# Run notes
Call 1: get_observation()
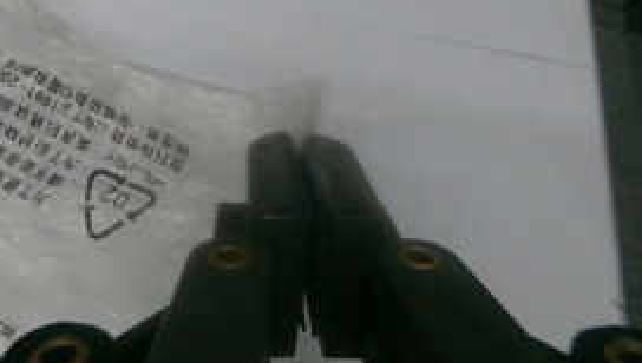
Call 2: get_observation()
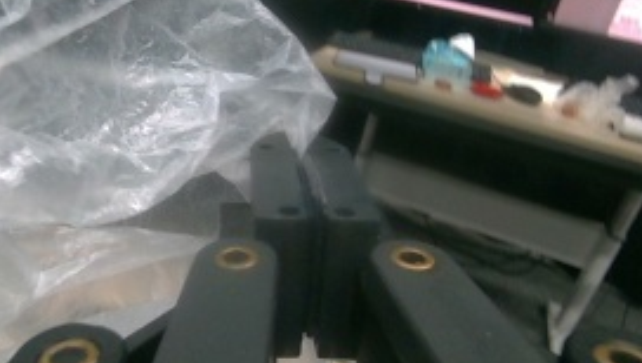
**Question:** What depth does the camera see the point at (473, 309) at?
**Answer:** about 65 millimeters

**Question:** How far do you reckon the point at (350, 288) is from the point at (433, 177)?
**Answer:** about 1625 millimeters

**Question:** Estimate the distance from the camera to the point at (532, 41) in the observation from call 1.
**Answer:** about 176 millimeters

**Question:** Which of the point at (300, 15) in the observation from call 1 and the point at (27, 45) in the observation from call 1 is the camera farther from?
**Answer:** the point at (300, 15) in the observation from call 1

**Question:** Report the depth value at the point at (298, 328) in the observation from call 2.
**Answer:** about 84 millimeters

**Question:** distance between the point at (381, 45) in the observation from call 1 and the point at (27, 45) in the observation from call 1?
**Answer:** about 109 millimeters

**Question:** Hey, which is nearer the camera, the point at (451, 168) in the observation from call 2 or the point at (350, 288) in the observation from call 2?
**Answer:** the point at (350, 288) in the observation from call 2

